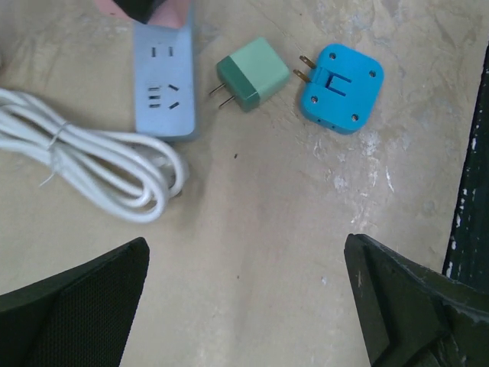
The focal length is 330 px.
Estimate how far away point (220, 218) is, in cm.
26.6
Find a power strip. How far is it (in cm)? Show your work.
Position in the image: (163, 53)
Opposite edges: (135, 75), (194, 73)
Size in pixels = √((194 - 135)² + (75 - 73)²) = 59 px
True size ≈ 4.4 cm
Depth = focal length × true size / size in pixels = 330 × 4.4 / 59 = 24.6 cm
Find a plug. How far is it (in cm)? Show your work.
Position in the image: (344, 80)
Opposite edges: (318, 123), (351, 49)
Size in pixels = √((351 - 318)² + (123 - 49)²) = 81 px
True size ≈ 6.7 cm
Depth = focal length × true size / size in pixels = 330 × 6.7 / 81 = 27.3 cm
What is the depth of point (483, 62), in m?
0.294
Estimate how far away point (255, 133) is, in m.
0.274
